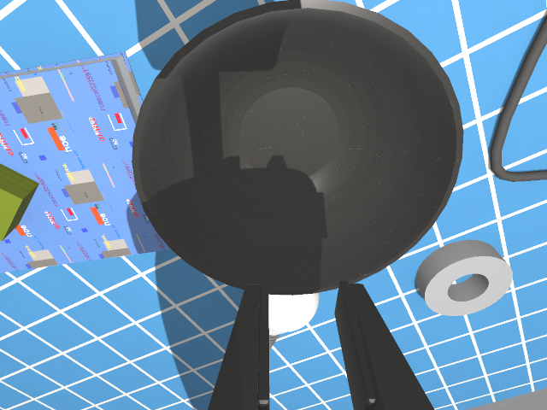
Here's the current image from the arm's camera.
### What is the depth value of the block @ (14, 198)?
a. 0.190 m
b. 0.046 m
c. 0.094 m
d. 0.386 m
a. 0.190 m

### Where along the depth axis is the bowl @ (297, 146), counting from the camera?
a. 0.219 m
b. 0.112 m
a. 0.219 m

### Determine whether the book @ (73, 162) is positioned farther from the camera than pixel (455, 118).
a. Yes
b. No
a. Yes

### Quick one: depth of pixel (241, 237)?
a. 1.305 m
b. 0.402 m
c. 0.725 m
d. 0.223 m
d. 0.223 m

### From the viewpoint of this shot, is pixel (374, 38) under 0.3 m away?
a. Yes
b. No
a. Yes

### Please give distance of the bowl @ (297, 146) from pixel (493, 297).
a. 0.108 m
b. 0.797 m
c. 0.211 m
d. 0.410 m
c. 0.211 m

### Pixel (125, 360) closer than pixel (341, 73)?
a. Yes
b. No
b. No

